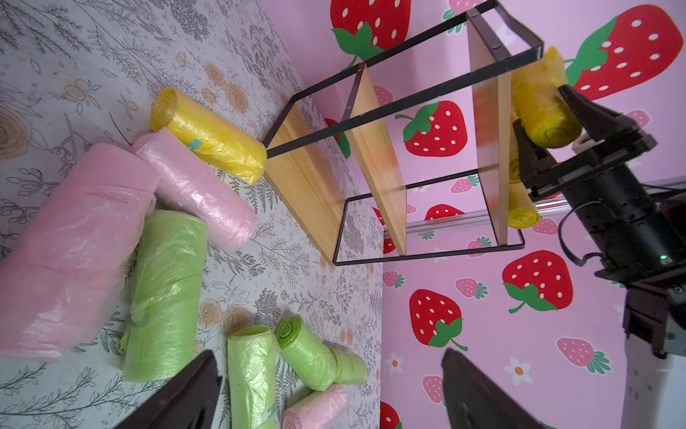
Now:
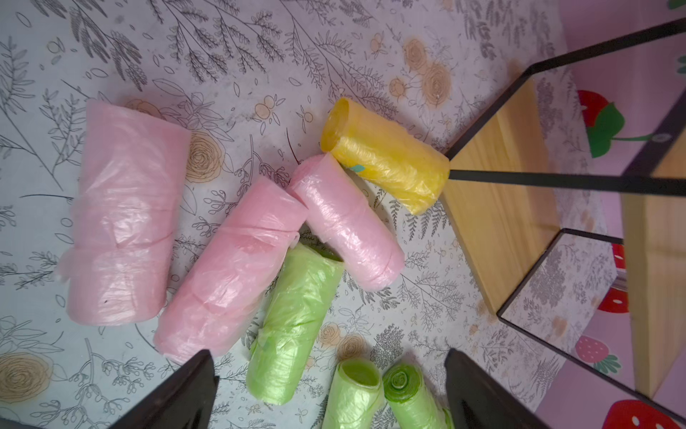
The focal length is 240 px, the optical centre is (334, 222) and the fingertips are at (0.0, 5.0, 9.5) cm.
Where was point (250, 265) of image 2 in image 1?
[108, 221]
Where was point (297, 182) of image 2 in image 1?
[140, 149]
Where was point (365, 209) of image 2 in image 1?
[212, 173]
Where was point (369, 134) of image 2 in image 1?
[198, 115]
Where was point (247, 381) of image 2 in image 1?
[128, 373]
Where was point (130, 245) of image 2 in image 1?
out of view
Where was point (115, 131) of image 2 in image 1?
out of view
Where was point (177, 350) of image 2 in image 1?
[20, 336]
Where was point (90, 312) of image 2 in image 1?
out of view
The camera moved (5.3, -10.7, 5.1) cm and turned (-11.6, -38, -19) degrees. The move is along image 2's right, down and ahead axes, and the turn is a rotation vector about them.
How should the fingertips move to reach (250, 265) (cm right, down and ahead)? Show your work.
In image 1: (108, 221)
Lens distortion: small
With the camera's turn undone = (108, 221) rotated by (11.6, 38, 19) degrees = (322, 144)
Shift in y = 144 - 265 = -121 px
Pixels from centre = 144 - 222 = -78 px
Depth = (focal length * move down - pixels from centre * move ahead) / shift = (240 * (-10.7) - (-78) * 5.1) / (-121) = (-2568 - (-397.8)) / (-121) = -2170.2 / (-121) = 17.9 cm
Right of the camera ≈ -6.3 cm
Down from the camera ≈ 3.0 cm
Offset = (right, down, depth) - fingertips = (-6.3, 3.0, 17.9) - (0.0, 5.0, 9.5) = (-6.3, -2.0, 8.4) cm
Between the fingers? no
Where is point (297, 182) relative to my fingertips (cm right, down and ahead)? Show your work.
In image 1: (140, 149)
Lens distortion: small
With the camera's turn undone = (140, 149) rotated by (11.6, 38, 19) degrees = (356, 84)
Shift in y = 84 - 182 = -98 px
Pixels from centre = 84 - 222 = -138 px
Depth = (focal length * move down - pixels from centre * move ahead) / shift = (240 * (-10.7) - (-138) * 5.1) / (-98) = (-2568 - (-703.8)) / (-98) = -1864.2 / (-98) = 19.0 cm
Right of the camera ≈ -3.0 cm
Down from the camera ≈ -3.0 cm
Offset = (right, down, depth) - fingertips = (-3.0, -3.0, 19.0) - (0.0, 5.0, 9.5) = (-3.0, -8.0, 9.5) cm
Between the fingers? no
